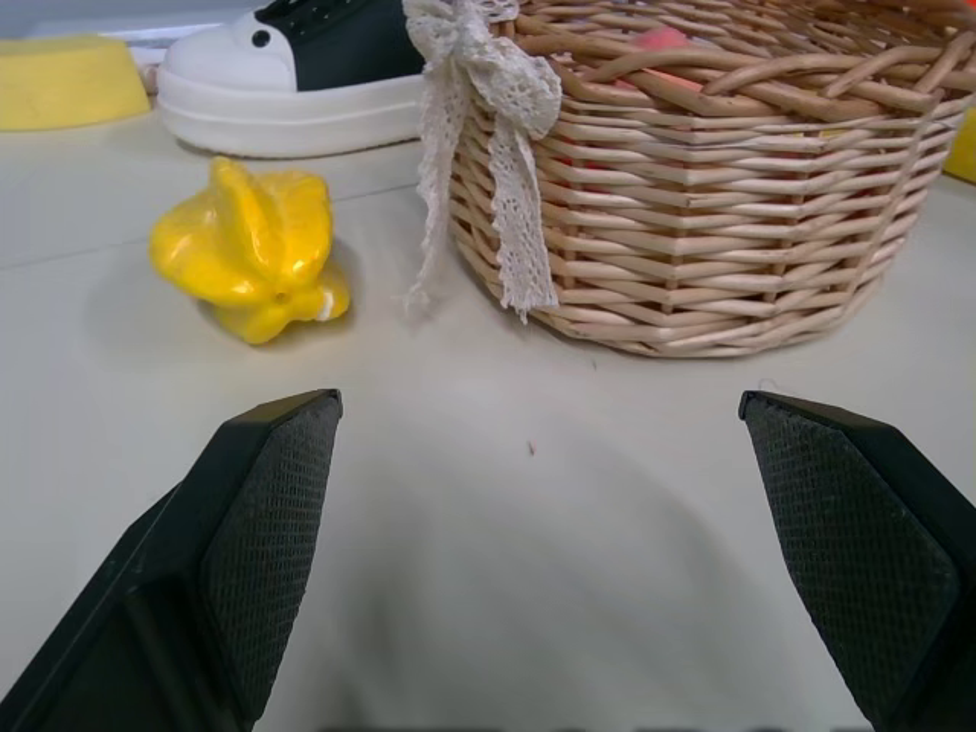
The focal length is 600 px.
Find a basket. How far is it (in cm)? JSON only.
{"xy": [737, 179], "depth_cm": 17.1}
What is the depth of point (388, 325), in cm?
23.5
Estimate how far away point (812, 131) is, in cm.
16.3
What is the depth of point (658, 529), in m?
0.160
